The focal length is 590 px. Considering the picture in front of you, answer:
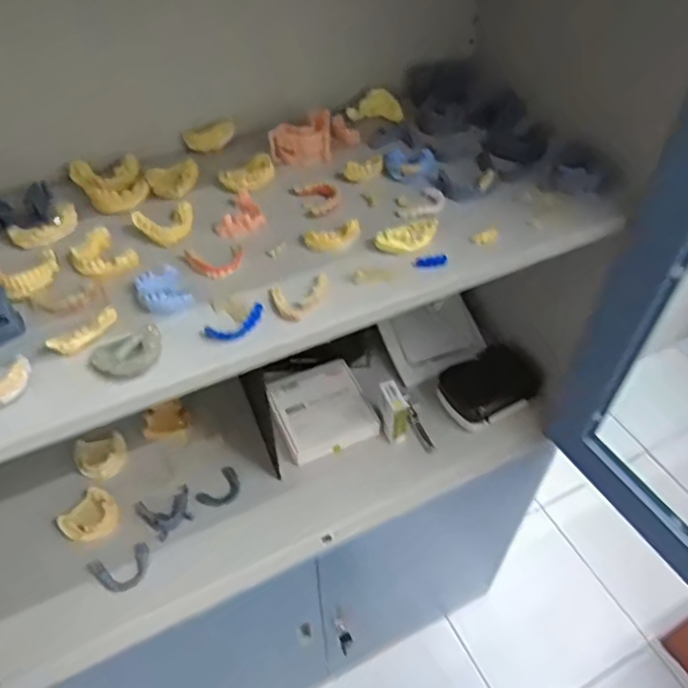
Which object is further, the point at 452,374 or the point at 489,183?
the point at 452,374

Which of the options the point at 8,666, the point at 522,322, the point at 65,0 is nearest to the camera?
the point at 8,666

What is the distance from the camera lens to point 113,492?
33.38 inches

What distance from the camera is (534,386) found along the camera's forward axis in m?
0.934

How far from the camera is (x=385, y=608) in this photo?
1.327 meters

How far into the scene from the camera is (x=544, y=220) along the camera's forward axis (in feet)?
2.142

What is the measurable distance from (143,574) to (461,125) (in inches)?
28.12

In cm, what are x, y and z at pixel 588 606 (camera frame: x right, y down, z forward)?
(55.2, 59.2, 134.2)

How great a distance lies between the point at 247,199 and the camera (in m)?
0.645

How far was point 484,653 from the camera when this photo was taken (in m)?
1.338

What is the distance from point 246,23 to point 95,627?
0.801 m

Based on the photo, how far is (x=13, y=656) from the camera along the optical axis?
701 millimetres

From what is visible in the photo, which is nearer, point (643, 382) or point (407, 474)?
point (407, 474)

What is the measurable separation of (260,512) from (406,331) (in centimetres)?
37.1

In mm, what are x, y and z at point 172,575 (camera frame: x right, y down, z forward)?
(-231, 312, 800)

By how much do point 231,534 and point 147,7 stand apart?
28.81 inches

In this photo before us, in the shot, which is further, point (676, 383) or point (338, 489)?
point (676, 383)

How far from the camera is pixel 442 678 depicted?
1.326 m

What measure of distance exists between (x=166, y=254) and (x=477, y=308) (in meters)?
0.562

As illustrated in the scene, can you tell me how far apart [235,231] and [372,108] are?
297 mm

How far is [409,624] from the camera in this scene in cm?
134.7

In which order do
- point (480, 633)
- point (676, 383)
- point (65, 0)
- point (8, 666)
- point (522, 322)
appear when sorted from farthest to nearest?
point (676, 383)
point (480, 633)
point (522, 322)
point (65, 0)
point (8, 666)

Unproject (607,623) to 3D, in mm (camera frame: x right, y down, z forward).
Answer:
(590, 626, 1332)
